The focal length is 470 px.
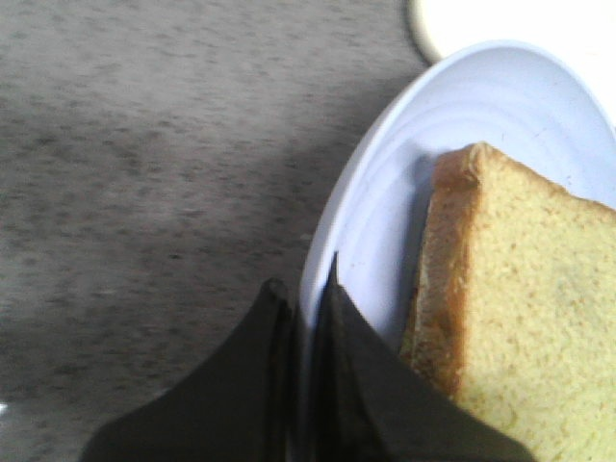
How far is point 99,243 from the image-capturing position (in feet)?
0.542

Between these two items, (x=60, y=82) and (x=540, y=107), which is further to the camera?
(x=540, y=107)

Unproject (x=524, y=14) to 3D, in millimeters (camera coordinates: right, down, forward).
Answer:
(119, -108, 264)

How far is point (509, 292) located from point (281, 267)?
0.278ft

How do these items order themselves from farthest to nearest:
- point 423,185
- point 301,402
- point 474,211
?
point 423,185
point 474,211
point 301,402

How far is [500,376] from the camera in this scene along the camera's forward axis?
140 mm

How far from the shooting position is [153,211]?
0.174 metres

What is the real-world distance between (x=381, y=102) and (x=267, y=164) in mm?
65

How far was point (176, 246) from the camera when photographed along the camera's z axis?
6.91 inches

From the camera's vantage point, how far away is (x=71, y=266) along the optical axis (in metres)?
0.161

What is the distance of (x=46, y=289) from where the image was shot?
0.515ft

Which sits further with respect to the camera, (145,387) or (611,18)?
(611,18)

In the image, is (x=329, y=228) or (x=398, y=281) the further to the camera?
(x=398, y=281)

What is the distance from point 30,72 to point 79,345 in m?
0.094

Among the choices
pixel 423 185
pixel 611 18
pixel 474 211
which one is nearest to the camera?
pixel 474 211

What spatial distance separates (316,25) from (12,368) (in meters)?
0.174

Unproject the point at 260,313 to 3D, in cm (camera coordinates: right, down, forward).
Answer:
(-1.0, 2.1, 9.7)

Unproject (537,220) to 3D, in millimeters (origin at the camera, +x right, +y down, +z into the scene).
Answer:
(76, 3, 159)

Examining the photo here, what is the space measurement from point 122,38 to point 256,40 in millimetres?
53

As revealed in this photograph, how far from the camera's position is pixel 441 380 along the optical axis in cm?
13.7

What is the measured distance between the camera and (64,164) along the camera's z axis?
0.164m

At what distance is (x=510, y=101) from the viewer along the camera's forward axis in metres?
0.185

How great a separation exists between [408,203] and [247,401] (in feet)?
0.389
